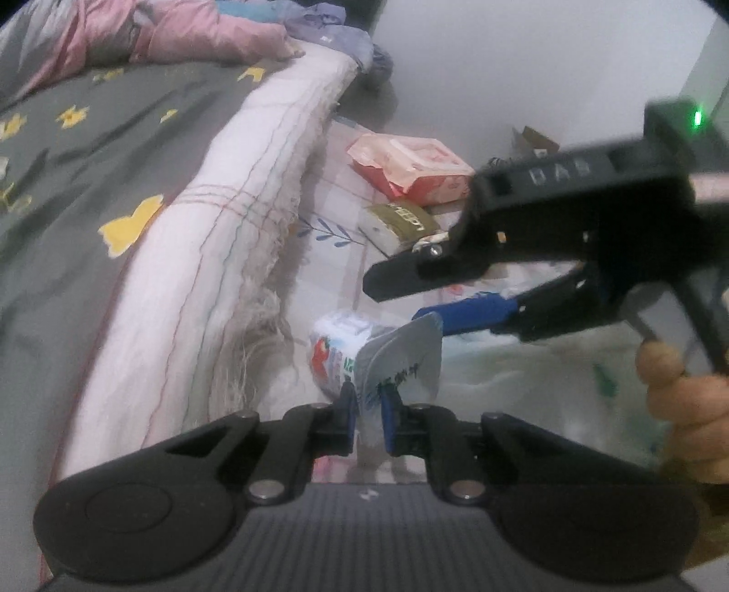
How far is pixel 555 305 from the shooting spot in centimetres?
18.3

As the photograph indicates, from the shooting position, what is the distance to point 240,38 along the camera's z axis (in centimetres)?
49.6

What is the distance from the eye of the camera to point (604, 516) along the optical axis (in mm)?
44

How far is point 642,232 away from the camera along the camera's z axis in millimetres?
104

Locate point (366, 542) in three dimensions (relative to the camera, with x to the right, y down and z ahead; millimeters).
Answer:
(-1, 39, 47)

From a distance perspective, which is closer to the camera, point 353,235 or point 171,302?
point 171,302

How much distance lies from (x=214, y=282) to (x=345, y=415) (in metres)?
0.110

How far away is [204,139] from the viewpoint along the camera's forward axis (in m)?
0.265

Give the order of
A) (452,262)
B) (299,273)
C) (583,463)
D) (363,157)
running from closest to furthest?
(583,463), (452,262), (299,273), (363,157)

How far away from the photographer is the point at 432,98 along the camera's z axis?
1586 millimetres

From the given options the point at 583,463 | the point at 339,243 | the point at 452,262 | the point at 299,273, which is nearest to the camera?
the point at 583,463

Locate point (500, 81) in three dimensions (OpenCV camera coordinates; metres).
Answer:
(0.714, -1.256, 1.455)

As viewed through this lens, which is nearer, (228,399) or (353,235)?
(228,399)

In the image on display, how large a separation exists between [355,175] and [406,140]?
98 millimetres

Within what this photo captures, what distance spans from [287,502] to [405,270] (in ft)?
0.400

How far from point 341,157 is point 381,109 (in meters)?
1.533

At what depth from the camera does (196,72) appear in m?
0.452

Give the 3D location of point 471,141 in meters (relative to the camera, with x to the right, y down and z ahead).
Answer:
(0.595, -0.990, 1.757)

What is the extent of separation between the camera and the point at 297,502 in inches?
2.24

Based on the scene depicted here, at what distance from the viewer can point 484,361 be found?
22.1 centimetres

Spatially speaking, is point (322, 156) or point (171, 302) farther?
point (322, 156)

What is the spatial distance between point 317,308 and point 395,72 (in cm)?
177.5

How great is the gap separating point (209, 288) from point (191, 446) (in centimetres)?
10.4
